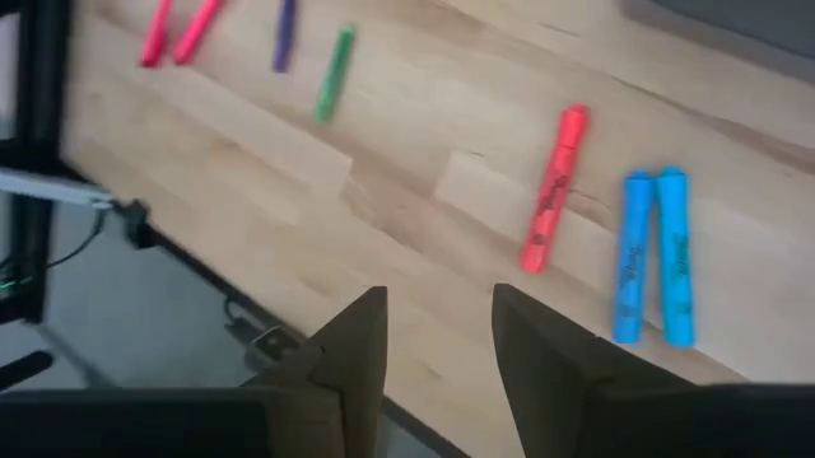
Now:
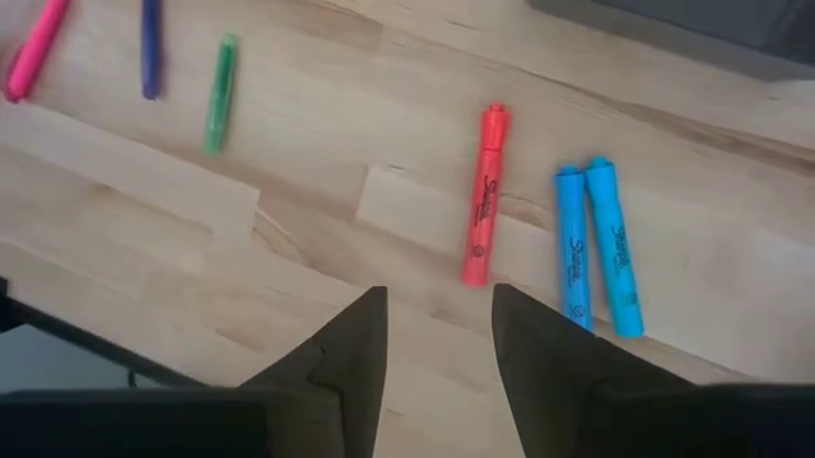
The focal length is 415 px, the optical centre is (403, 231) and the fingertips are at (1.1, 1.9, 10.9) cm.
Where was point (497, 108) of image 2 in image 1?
[578, 109]
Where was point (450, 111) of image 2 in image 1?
[533, 107]
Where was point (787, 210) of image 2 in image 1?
out of view
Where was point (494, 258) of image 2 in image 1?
[554, 249]
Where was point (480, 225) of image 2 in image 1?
[542, 216]
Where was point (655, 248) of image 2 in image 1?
[719, 264]
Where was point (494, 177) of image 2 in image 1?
[565, 173]
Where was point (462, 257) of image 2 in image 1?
[523, 243]
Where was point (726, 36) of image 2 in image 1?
out of view
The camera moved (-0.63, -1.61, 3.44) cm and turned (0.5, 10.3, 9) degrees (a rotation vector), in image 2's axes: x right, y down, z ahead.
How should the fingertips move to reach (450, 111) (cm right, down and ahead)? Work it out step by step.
In image 1: (533, 107)
Lens distortion: small, but the shift is too small to rely on once the turn is undone
Estimated depth ≈ 27.8 cm
Right of the camera = (x − centre x) × depth ÷ focal length = (450 − 403) × 27.8 ÷ 415 = 3.1 cm
Down from the camera = (y − centre y) × depth ÷ focal length = (111 − 231) × 27.8 ÷ 415 = -8.0 cm
From the fingertips = (right, down, depth) − fingertips = (3.1, -8.0, 27.8) − (1.1, 1.9, 10.9) = (2.0, -9.9, 16.9) cm
Between the fingers? no
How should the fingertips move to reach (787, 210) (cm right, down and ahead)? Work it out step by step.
In image 1: out of view, so can't triangulate
Estimated depth ≈ 25.1 cm
Right of the camera ≈ 23.6 cm
Down from the camera ≈ -1.3 cm
From the fingertips = (right, down, depth) − fingertips = (23.6, -1.3, 25.1) − (1.1, 1.9, 10.9) = (22.5, -3.2, 14.2) cm
Between the fingers? no
